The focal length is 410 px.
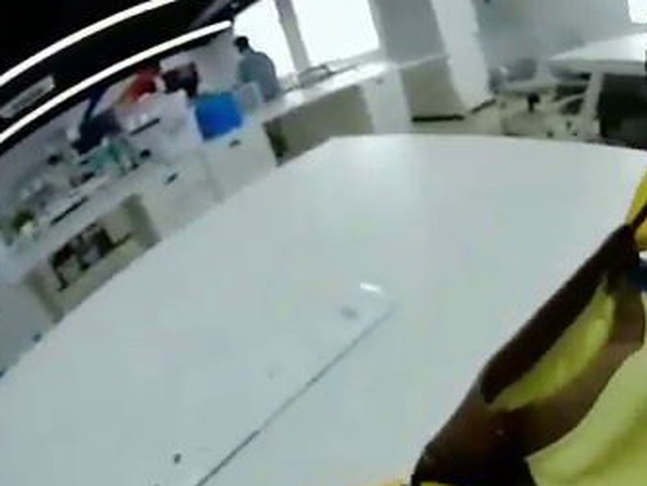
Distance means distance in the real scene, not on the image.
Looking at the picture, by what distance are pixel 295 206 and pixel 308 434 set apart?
46.5cm

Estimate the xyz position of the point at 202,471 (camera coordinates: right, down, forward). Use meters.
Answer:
(-0.101, 0.167, 0.269)

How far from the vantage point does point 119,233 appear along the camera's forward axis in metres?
4.39

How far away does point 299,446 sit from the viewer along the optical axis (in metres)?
0.26

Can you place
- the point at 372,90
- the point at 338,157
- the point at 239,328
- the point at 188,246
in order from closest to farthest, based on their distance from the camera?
the point at 239,328 < the point at 188,246 < the point at 338,157 < the point at 372,90

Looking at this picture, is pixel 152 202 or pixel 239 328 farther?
pixel 152 202

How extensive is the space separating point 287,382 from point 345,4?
5.35 meters

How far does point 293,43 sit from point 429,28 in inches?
101.05

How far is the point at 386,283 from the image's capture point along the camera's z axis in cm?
39.4

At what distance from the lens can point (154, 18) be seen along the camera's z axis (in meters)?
4.83

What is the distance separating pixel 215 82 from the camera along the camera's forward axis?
5646 mm

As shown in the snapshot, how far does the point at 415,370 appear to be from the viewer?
280 millimetres

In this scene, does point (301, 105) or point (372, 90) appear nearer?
point (301, 105)

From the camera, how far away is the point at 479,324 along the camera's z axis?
0.30 metres

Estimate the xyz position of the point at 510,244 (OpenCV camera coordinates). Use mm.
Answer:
(183, -2, 374)

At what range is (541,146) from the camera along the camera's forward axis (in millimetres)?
580

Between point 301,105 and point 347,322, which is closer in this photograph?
point 347,322

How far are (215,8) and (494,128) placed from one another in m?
4.77

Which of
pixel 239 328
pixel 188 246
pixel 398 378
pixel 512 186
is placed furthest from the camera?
pixel 188 246

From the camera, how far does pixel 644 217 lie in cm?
16.7

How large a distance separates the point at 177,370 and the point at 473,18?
4.28 metres

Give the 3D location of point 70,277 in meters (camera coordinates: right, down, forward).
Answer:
(-2.891, 0.252, 3.978)

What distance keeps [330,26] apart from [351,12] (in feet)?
1.40
